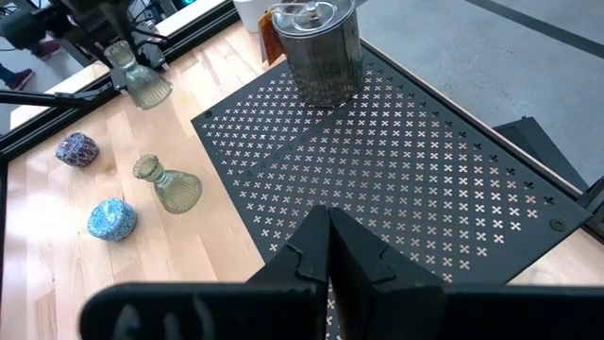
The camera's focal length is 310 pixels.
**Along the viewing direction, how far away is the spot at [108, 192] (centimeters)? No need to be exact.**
Around 54cm

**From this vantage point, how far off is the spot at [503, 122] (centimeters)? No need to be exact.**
Around 129cm

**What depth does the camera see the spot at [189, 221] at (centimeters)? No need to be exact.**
Around 46cm

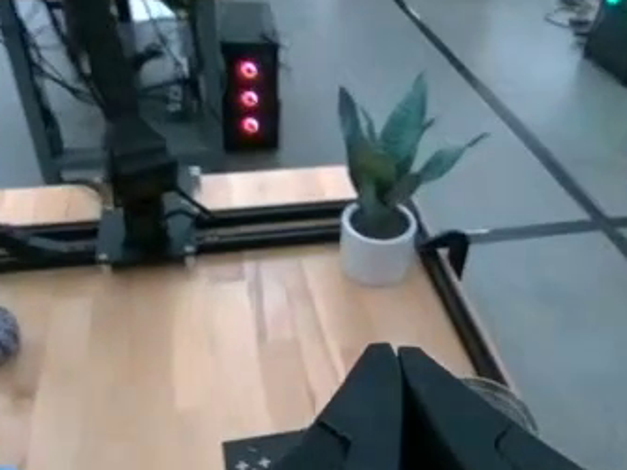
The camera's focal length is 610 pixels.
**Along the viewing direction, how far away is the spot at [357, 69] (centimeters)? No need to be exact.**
Around 330cm

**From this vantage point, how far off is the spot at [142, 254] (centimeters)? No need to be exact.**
Around 79cm

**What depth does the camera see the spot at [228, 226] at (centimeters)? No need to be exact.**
Around 86cm

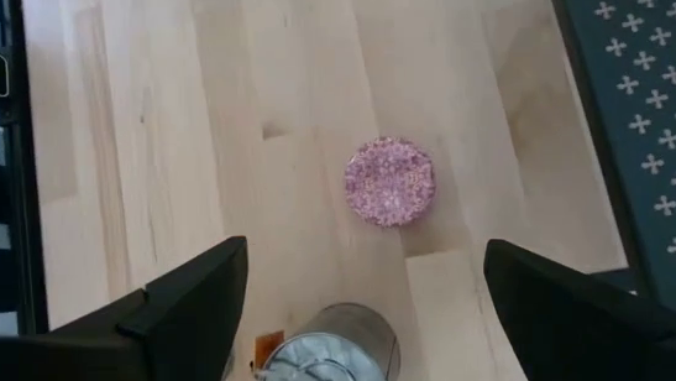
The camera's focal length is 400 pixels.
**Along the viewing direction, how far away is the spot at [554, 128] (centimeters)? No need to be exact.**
Around 29cm

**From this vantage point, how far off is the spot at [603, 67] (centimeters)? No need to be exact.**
Around 16cm

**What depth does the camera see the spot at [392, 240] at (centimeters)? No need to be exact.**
Around 30cm

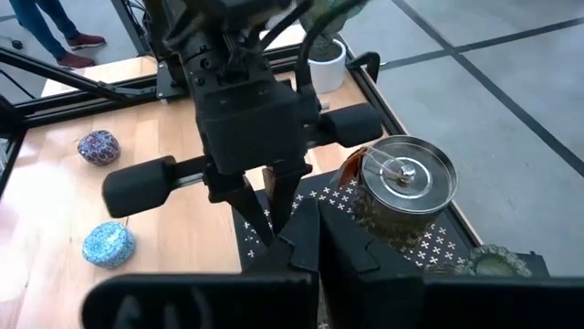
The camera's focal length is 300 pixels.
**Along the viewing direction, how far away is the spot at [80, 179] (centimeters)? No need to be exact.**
Around 54cm

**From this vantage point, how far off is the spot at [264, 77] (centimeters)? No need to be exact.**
Around 18cm

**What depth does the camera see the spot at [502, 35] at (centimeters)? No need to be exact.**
Around 214cm

